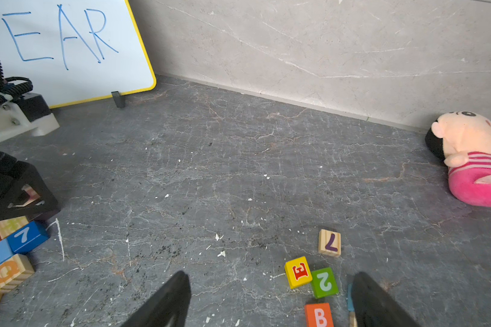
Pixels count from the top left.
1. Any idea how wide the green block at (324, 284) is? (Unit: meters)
0.033m
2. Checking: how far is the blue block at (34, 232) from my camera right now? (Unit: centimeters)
27.6cm
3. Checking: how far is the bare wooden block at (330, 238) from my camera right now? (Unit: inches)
12.0in
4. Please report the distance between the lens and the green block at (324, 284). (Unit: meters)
0.268m
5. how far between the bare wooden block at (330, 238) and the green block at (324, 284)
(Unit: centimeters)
5.9cm
